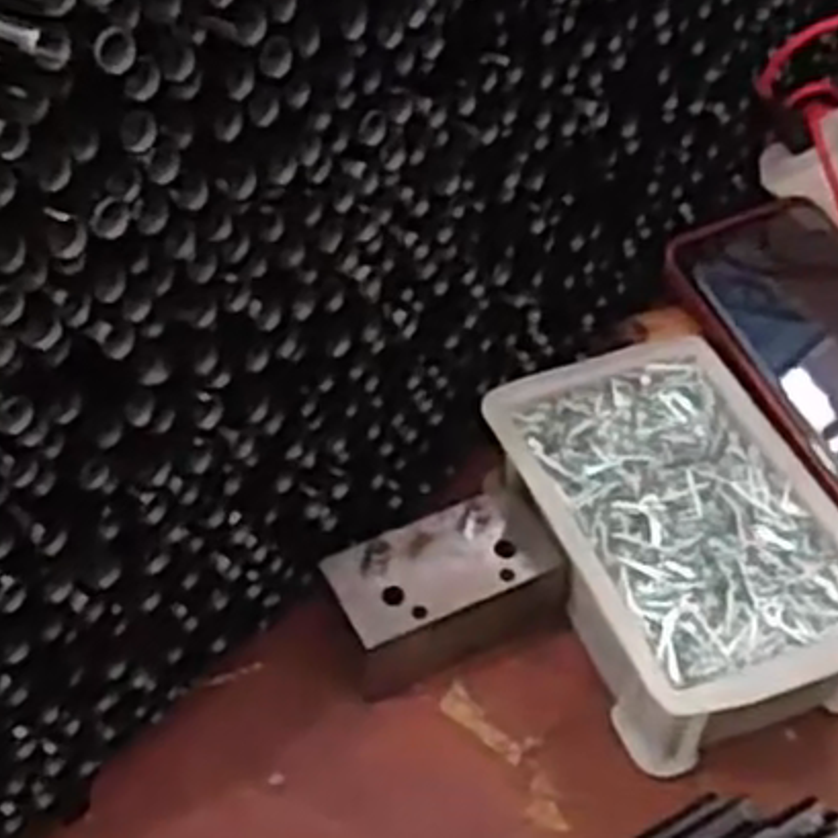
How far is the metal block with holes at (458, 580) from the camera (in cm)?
49.1
